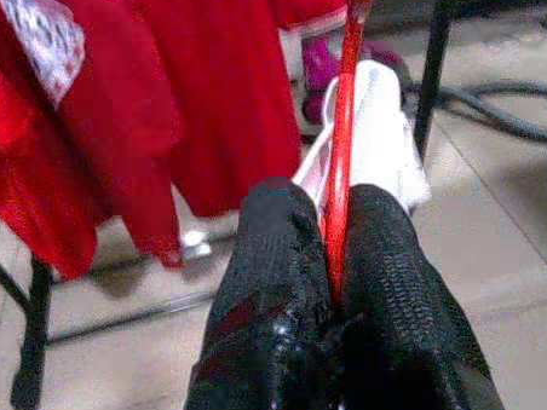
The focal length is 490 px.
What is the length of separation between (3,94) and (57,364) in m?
0.554

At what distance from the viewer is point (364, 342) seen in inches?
2.43

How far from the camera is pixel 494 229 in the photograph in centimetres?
96.8

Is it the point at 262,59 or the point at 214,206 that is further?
the point at 214,206

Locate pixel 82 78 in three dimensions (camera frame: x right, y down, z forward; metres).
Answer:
(-0.224, -0.150, 0.573)

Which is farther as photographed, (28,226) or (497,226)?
(497,226)

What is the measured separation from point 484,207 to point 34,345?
89.6cm

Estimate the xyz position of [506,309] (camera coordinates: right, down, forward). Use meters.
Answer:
(0.407, 0.181, 0.857)

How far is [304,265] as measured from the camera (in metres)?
0.066

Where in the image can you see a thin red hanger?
(350, 104)

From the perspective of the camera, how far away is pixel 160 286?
0.959 metres

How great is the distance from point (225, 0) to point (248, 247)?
1.719 ft

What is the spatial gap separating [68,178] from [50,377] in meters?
0.369

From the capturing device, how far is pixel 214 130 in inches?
27.04

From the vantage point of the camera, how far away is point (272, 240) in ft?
0.227

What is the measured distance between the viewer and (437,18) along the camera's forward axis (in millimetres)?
708

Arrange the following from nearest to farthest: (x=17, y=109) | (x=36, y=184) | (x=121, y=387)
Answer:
(x=17, y=109), (x=36, y=184), (x=121, y=387)

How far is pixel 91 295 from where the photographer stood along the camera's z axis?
95.8cm
